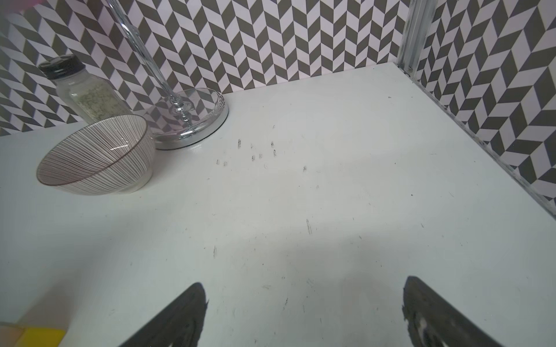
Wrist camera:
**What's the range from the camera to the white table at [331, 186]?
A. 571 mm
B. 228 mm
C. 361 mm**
B. 228 mm

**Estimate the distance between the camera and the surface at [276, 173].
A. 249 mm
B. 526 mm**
A. 249 mm

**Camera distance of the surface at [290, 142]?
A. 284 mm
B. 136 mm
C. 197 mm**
A. 284 mm

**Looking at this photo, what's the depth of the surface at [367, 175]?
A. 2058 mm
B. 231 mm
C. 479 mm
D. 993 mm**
B. 231 mm

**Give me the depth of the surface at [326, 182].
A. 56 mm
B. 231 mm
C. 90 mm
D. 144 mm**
B. 231 mm

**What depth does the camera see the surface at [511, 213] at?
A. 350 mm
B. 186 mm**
B. 186 mm

